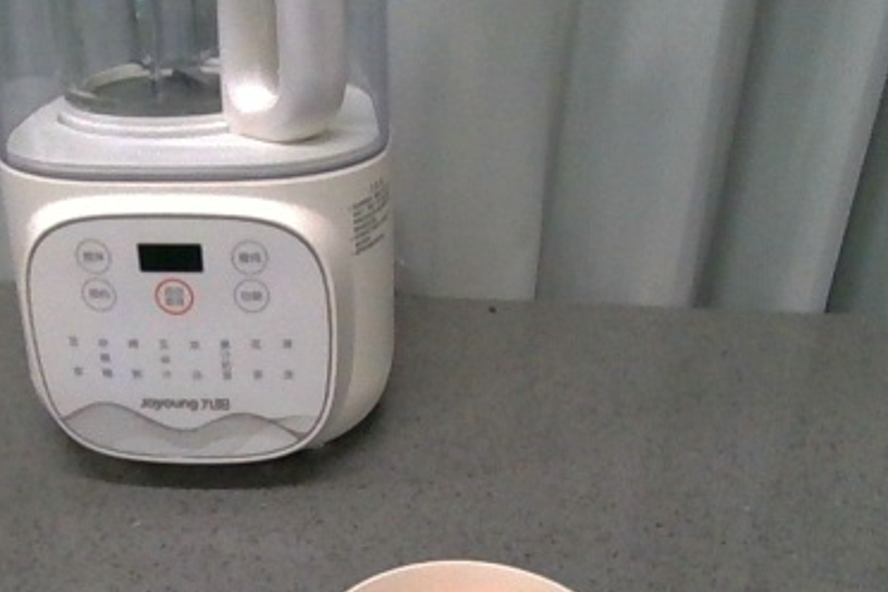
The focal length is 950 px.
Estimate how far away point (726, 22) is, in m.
0.625
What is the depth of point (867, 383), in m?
0.603
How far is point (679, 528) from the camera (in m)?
0.474
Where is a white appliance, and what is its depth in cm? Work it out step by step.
Position in the image: (230, 230)
Opposite edges: (1, 153), (385, 141)
Size in the image = √((385 − 1)² + (153 − 141)²) = 384 px
Physical size ≈ 18.5 cm
Distance from the camera = focal length × physical size ÷ size in the image = 950 × 18.5 ÷ 384 = 45.8 cm
